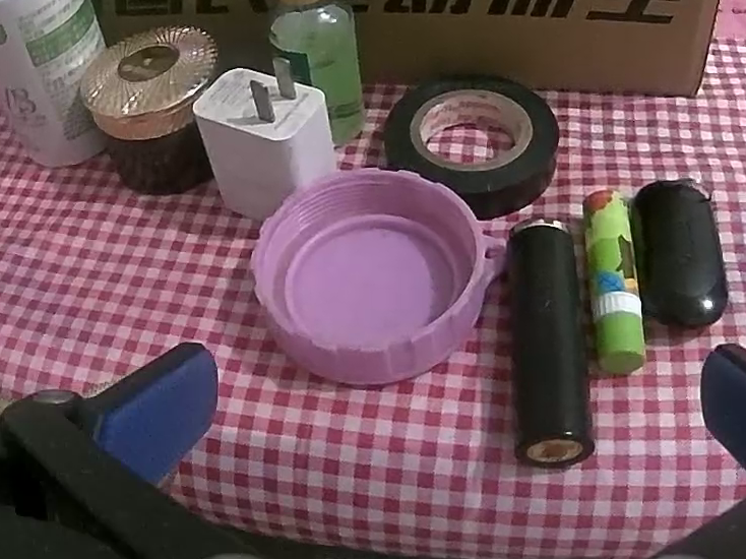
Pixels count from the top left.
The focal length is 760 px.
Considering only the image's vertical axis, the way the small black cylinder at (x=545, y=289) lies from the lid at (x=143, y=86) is down.
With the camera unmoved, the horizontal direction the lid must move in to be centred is right.
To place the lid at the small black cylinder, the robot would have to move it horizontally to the right in the image.
